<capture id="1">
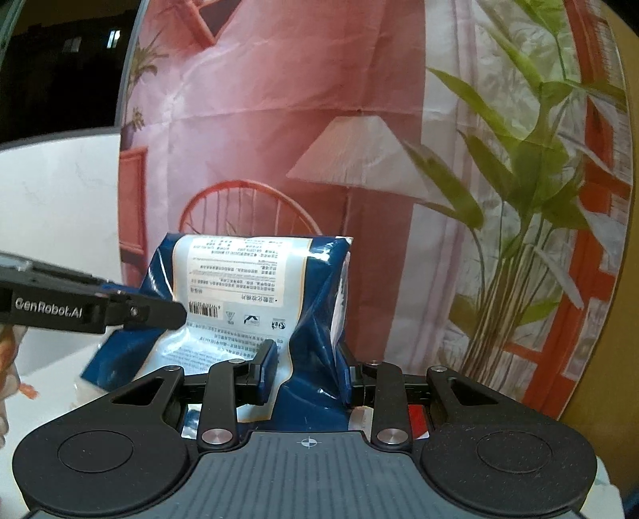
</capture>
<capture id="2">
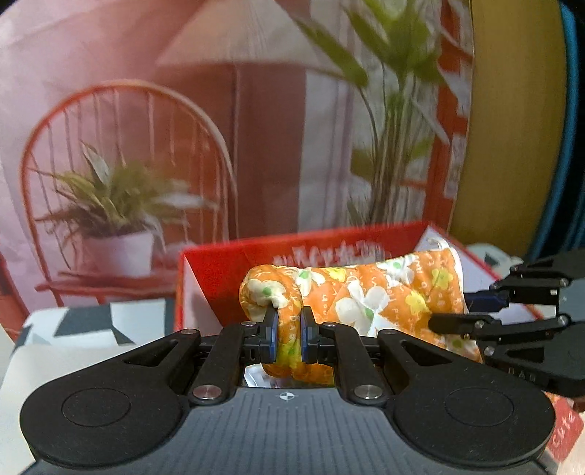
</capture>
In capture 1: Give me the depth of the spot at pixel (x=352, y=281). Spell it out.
fifty-three centimetres
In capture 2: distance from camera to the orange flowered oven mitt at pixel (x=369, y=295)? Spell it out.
sixteen centimetres
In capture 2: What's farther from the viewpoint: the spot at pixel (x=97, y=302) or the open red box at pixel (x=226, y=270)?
the spot at pixel (x=97, y=302)
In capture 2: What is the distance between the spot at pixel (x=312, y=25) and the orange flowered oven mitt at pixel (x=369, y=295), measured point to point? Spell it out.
thirty-nine centimetres
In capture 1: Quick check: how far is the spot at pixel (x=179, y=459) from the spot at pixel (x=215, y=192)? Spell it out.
sixty-three centimetres
